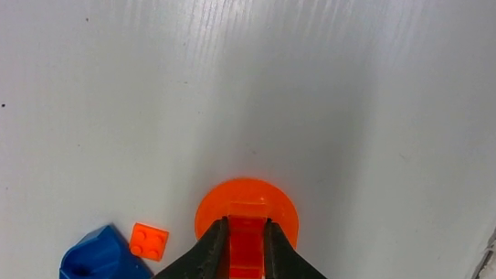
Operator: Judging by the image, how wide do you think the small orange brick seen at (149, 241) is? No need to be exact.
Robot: 16 mm.
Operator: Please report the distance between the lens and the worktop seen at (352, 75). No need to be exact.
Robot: 143 mm.
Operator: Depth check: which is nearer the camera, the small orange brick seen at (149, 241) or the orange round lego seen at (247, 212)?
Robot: The orange round lego.
